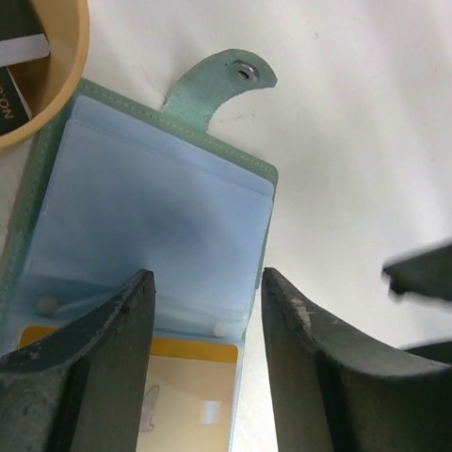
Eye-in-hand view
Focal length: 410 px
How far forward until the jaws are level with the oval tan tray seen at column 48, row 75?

1.2 inches

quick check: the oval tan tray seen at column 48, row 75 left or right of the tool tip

left

